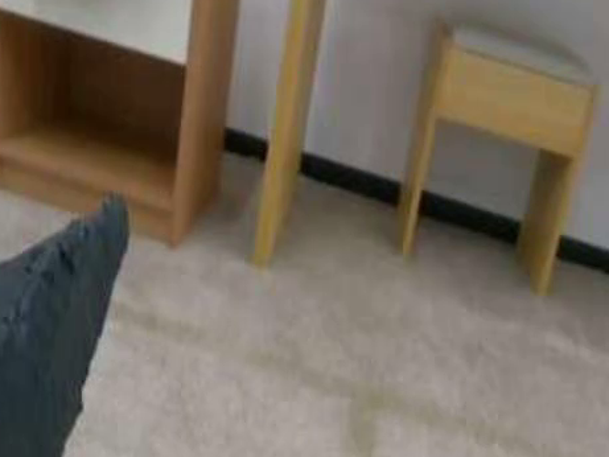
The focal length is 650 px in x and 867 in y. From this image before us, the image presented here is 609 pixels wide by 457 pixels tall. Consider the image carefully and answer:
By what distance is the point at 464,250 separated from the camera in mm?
1589

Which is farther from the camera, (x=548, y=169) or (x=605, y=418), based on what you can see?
(x=548, y=169)

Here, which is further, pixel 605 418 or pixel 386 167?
pixel 386 167

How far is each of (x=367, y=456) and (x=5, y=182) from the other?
0.85m

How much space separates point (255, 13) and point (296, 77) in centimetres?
53.7

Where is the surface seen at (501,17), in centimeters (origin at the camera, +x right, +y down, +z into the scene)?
(50.1, -40.1, 160.9)

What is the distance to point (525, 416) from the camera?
1088mm

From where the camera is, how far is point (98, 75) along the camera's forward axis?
1.53 meters

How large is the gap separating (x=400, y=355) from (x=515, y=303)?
407mm

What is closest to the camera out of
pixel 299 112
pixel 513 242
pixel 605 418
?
pixel 605 418

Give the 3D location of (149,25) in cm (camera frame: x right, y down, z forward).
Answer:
(-27.8, -27.5, 118.4)

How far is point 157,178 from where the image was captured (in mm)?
1353

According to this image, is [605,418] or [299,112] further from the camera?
[299,112]

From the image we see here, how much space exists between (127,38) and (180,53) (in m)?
0.10

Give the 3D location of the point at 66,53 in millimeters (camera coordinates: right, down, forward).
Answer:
(-539, -299, 1500)

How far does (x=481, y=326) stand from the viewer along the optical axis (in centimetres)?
130.6

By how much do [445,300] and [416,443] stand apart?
0.43 metres

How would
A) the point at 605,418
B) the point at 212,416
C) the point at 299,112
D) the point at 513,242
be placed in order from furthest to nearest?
the point at 513,242 → the point at 299,112 → the point at 605,418 → the point at 212,416

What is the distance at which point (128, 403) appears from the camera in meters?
0.92

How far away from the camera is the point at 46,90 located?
1445 millimetres

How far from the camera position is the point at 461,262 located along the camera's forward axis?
153.0 cm

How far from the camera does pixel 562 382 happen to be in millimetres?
1194

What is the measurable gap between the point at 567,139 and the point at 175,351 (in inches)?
35.59
